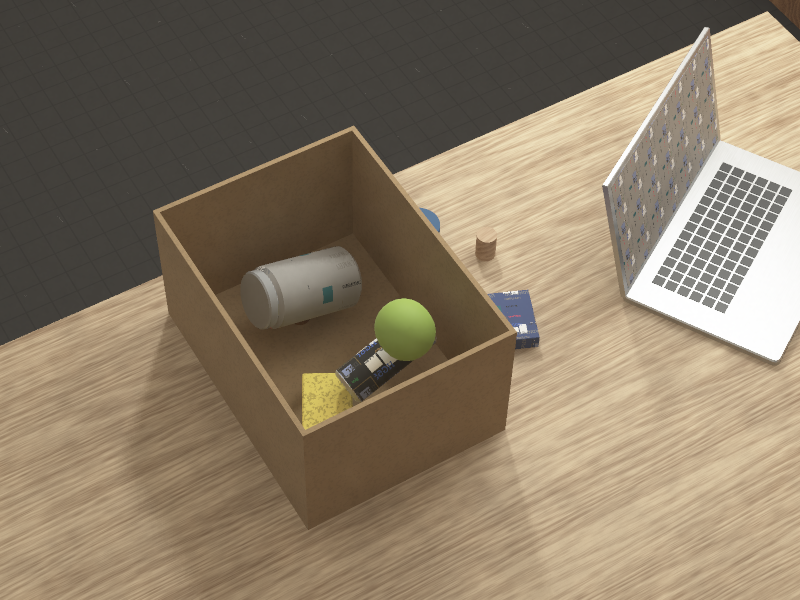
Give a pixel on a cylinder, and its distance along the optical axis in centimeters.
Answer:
(486, 244), 238.3 centimeters

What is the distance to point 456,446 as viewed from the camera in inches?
86.57

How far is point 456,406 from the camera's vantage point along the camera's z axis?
212.0cm

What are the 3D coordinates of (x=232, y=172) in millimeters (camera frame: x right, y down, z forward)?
(-368, -280, 3696)

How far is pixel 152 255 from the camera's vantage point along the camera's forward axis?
3.55 m

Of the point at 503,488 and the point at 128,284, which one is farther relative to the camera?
the point at 128,284

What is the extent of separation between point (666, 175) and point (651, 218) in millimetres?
67

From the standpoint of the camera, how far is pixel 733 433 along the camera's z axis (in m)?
2.24

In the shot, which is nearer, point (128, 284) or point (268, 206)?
point (268, 206)

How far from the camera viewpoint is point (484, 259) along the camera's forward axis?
241.0 centimetres

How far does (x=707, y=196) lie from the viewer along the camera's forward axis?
248.0 centimetres

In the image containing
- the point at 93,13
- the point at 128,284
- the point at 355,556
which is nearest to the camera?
the point at 355,556

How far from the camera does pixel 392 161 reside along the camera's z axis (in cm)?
372.3

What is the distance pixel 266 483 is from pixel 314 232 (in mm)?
393

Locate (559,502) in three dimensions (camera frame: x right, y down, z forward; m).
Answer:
(0.206, 0.261, 2.174)

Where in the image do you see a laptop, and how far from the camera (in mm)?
(706, 222), 2448 mm

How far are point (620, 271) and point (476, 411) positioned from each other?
12.77 inches

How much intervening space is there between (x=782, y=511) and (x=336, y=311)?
2.169 ft

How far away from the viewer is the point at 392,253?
232.5 cm
